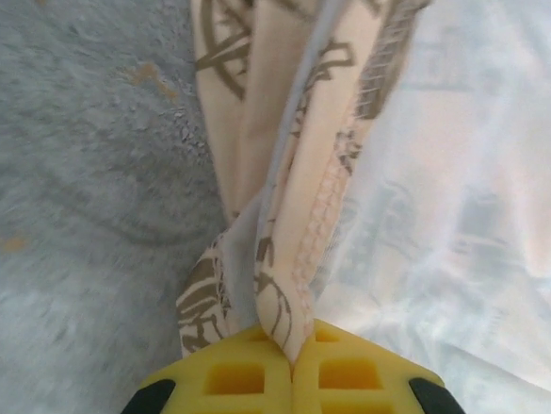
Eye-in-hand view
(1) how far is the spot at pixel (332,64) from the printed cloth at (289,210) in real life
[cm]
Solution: About 3.8 centimetres
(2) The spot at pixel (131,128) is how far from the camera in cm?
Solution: About 11.2 centimetres
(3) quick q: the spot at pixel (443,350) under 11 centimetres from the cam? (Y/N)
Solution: N
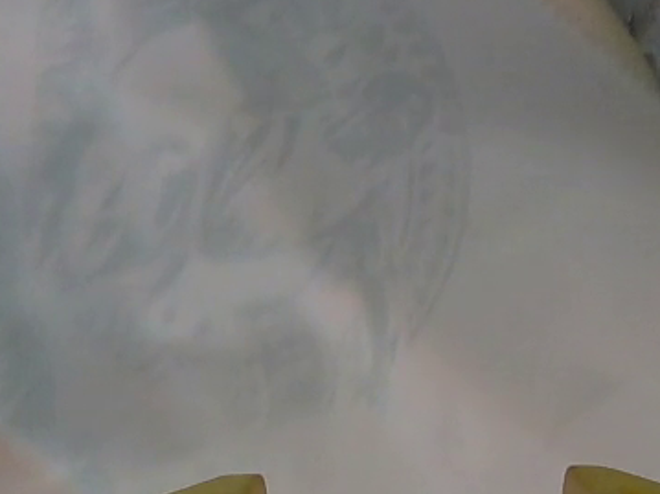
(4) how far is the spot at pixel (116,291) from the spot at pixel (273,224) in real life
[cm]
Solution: About 5.0 centimetres
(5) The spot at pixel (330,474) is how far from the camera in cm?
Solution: About 18.8 centimetres
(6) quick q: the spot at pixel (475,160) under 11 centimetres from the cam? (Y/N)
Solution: N
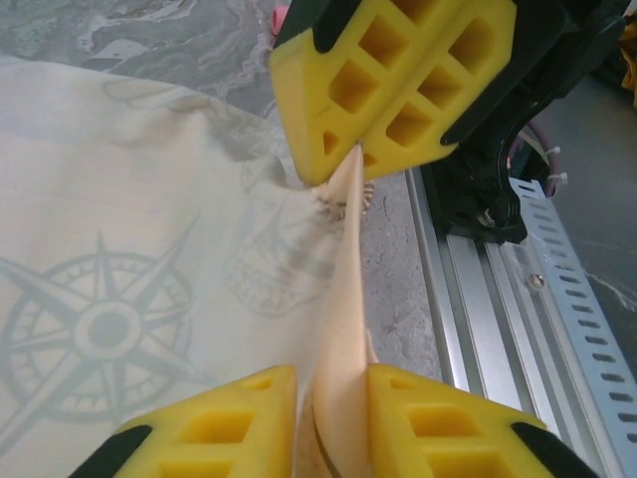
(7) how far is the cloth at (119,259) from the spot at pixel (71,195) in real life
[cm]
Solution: About 4.3 centimetres
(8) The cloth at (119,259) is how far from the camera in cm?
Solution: About 17.4 centimetres
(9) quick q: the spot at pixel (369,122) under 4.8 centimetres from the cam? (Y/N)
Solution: N
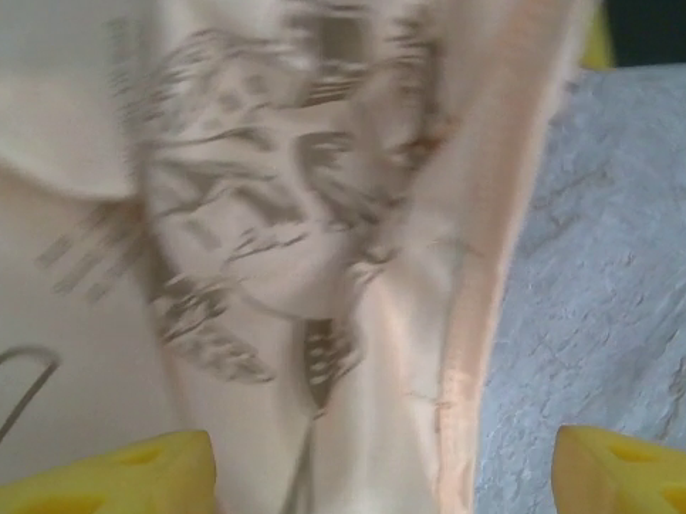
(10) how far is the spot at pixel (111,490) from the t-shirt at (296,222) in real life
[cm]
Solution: About 8.7 centimetres
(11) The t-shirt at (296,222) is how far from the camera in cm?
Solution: About 14.8 centimetres
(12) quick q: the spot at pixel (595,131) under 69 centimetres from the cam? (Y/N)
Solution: Y
